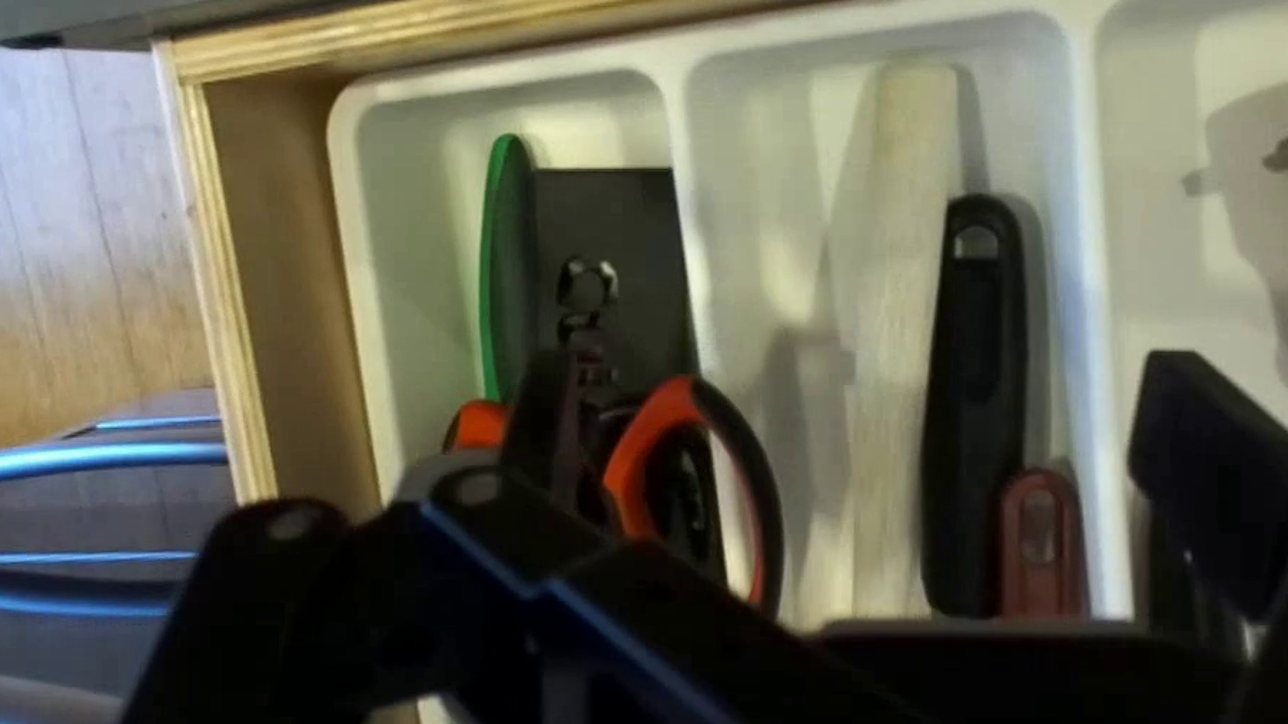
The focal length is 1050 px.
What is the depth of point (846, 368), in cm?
28.3
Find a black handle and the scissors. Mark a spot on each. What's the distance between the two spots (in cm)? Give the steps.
Black handle: pixel (972, 439), depth ≈ 25.6 cm
Scissors: pixel (610, 447), depth ≈ 28.2 cm
Gap across the image ≈ 9.0 cm
Depth gap = 28.2 − 25.6 = 2.6 cm
Total distance = √(gap across the image² + depth gap²) = √(9.0² + 2.6²) = 9.4 cm
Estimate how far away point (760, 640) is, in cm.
8.6
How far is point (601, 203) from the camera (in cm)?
30.1
